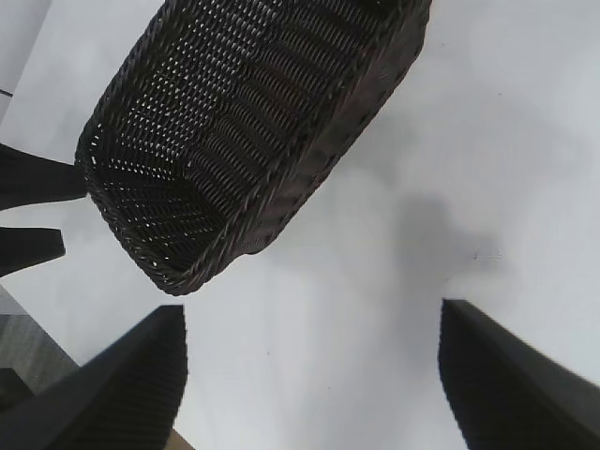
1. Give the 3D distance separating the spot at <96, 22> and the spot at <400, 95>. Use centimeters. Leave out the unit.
43.7
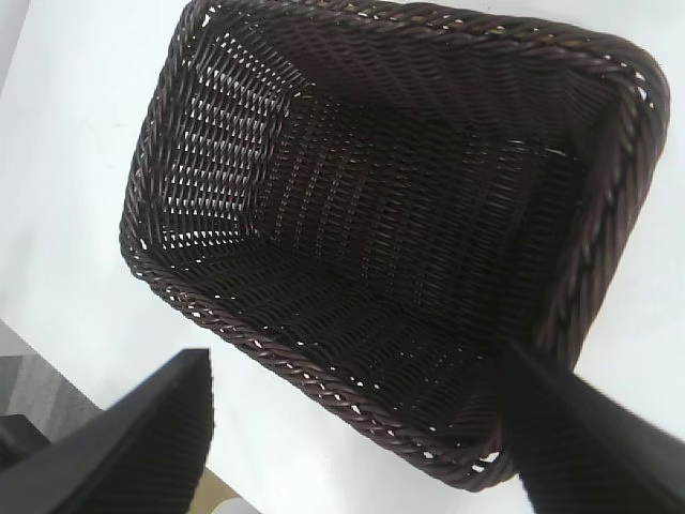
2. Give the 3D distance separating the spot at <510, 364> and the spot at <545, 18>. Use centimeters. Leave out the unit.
29.7
